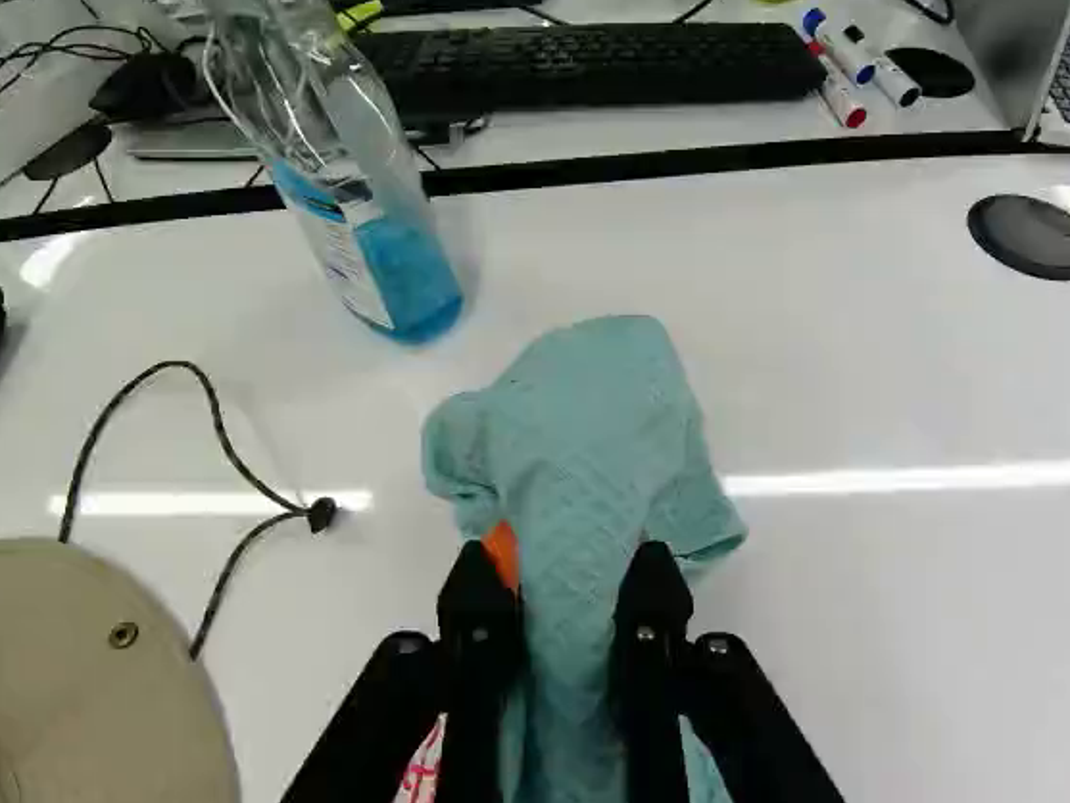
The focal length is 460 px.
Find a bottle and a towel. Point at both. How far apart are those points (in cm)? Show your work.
Bottle: pixel (287, 77), depth ≈ 18.6 cm
Towel: pixel (583, 452), depth ≈ 12.6 cm
Difference across the image ≈ 19.3 cm
Depth difference = 18.6 - 12.6 = 6.0 cm
Distance = sqrt(difference across the image^2 + depth difference^2) = sqrt(19.3^2 + 6.0^2) = 20.2 cm
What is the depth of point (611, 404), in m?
0.135
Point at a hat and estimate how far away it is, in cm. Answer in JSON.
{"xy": [83, 778], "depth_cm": 19.2}
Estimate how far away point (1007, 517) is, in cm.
23.3
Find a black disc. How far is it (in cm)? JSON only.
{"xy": [1034, 237], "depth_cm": 31.9}
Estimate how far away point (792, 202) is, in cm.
35.1
